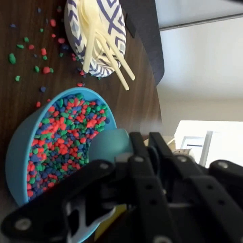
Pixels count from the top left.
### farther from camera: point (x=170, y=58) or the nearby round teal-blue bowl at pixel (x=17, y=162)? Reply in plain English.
Looks like point (x=170, y=58).

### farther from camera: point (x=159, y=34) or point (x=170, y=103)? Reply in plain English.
Looks like point (x=170, y=103).

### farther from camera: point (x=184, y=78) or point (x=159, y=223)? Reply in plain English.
Looks like point (x=184, y=78).

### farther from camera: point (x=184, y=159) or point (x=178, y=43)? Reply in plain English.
Looks like point (x=178, y=43).

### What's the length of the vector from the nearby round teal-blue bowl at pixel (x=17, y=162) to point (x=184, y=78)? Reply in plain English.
Around 1.84 m.

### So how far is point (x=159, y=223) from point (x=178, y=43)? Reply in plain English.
Just about 1.88 m.

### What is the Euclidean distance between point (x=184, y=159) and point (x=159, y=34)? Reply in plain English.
Close to 1.62 m.

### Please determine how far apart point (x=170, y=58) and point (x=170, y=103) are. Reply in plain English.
roughly 0.37 m

